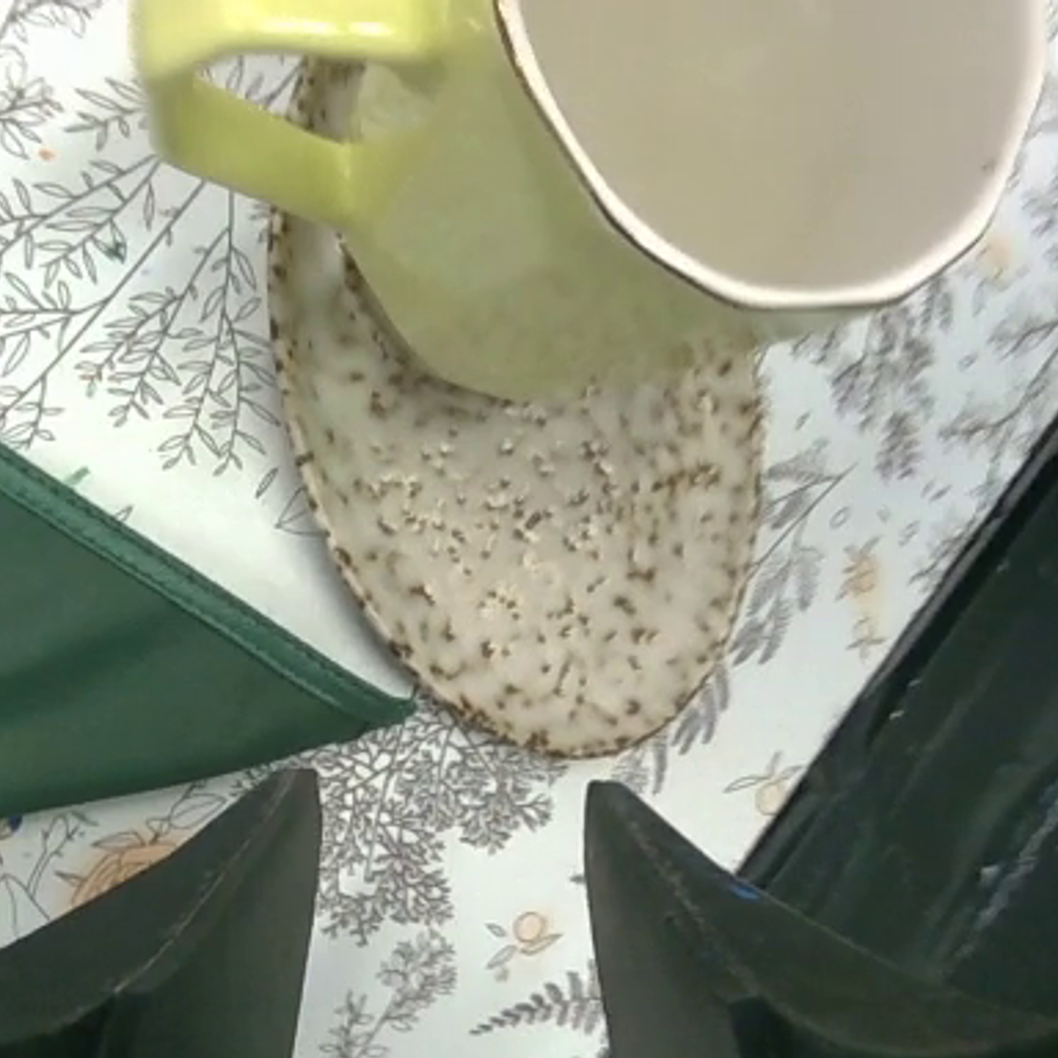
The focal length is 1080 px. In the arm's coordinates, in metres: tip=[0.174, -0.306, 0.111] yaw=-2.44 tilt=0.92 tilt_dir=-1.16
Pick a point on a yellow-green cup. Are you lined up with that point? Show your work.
Yellow-green cup: at (701, 166)
Going straight down, the gripper lands at: (309, 752)
Gap right in the image ≈ 0.046 m
Gap up in the image ≈ 0.099 m
Image right, in the arm's axes = (cos(yaw), sin(yaw)) = (cos(-2.44), sin(-2.44)) = (-0.764, -0.645)
Image up, in the arm's axes = (-sin(yaw), cos(yaw)) = (0.645, -0.764)
Move = gap right × image right + gap up × image up = 0.046 × (-0.764, -0.645) + 0.099 × (0.645, -0.764) = (0.029, -0.105) m
New position = tip + move = (0.174, -0.306) + (0.029, -0.105) = (0.203, -0.411) m
Length of the move = √(0.029² + (-0.105)²) = 0.109 m
Lined up (within 0.02 m)? 0.109 ≥ 0.02, so no
